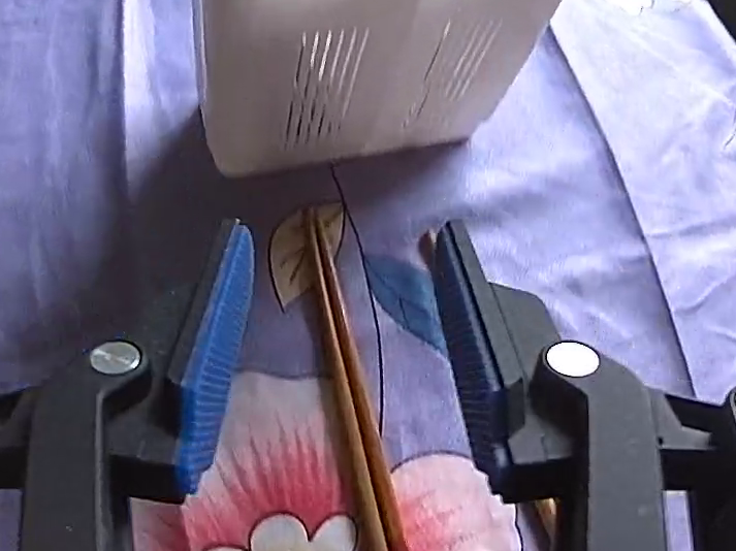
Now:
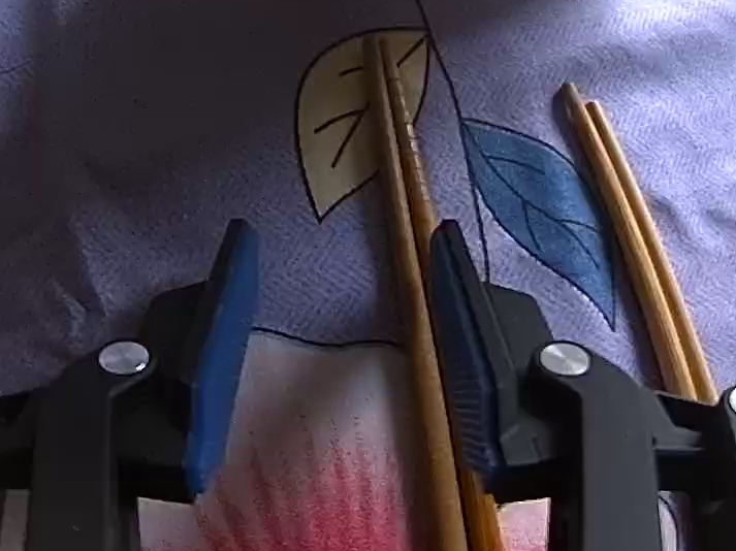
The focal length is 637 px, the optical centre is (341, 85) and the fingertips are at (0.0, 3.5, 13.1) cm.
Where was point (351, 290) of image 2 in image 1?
[301, 348]
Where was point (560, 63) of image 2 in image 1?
[424, 218]
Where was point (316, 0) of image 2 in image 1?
[279, 188]
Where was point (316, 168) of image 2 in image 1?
[281, 282]
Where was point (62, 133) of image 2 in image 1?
[136, 264]
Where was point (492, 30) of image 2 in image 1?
[383, 200]
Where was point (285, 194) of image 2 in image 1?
[263, 295]
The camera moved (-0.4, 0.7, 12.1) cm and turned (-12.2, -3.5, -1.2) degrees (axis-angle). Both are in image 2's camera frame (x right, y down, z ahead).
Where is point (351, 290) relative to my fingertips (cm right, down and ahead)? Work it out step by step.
Match in image 1: (301, 348)
Lens distortion: too large to triangulate
Depth by eye: about 13.3 cm
Right of the camera: about 0.2 cm
Down from the camera: about 4.5 cm
Offset = (right, down, depth) - fingertips = (0.2, 4.5, 13.3) - (0.0, 3.5, 13.1) = (0.2, 1.0, 0.2) cm
Would the fingertips close on that exact spot? maybe
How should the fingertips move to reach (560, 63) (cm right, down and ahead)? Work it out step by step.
Match in image 1: (424, 218)
Lens distortion: small
With the camera's turn undone = (424, 218) rotated by (12.2, 3.5, 1.2) degrees = (460, 83)
Disparity in x = 460 - 560 = -100 px
Pixels from centre = 460 - 341 = 119 px
Depth = (focal length * move right - pixels from centre * move ahead) / disparity = (637 * (-0.4) - 119 * 12.1) / (-100) = (-254.8 - 1439.9) / (-100) = -1694.7 / (-100) = 16.9 cm
Right of the camera: about 6.1 cm
Down from the camera: about -0.6 cm
Offset = (right, down, depth) - fingertips = (6.1, -0.6, 16.9) - (0.0, 3.5, 13.1) = (6.1, -4.1, 3.8) cm
Would the fingertips close on that exact spot? no
